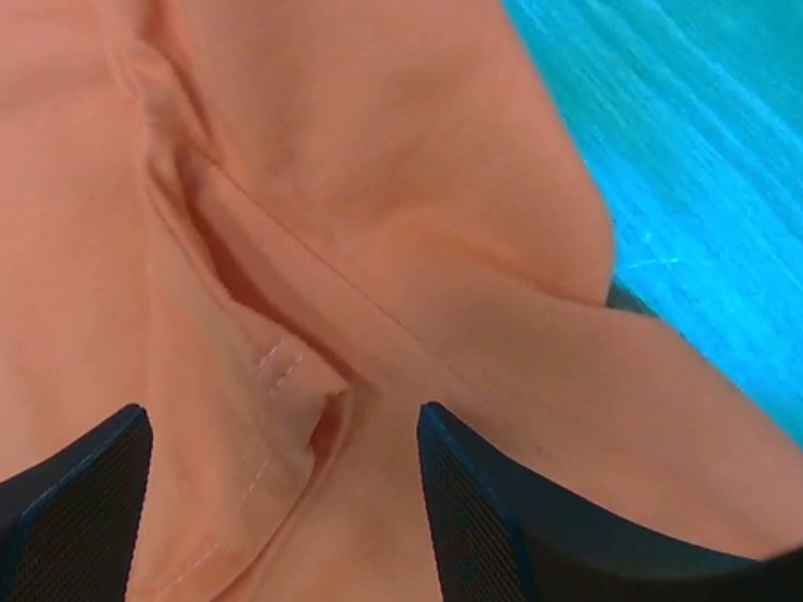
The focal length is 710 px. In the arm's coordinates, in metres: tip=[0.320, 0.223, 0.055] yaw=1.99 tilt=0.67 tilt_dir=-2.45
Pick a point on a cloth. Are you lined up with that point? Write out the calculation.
Cloth: at (225, 162)
Where the gripper would land if lowered vertically: (305, 387)
Offset right in the image ~ -0.020 m
Offset up in the image ~ 0.053 m
Image right, in the arm's axes = (cos(yaw), sin(yaw)) = (cos(1.99), sin(1.99)) = (-0.407, 0.913)
Image up, in the arm's axes = (-sin(yaw), cos(yaw)) = (-0.913, -0.407)
Move = offset right * image right + offset up * image up = -0.020 * (-0.407, 0.913) + 0.053 * (-0.913, -0.407) = (-0.040, -0.040) m
Goal = tip + move = (0.320, 0.223) + (-0.040, -0.040) = (0.280, 0.183) m
Length of the move = sqrt((-0.040)**2 + (-0.040)**2) = 0.057 m
Lined up (within 0.02 m)? 0.057 >= 0.02, so no
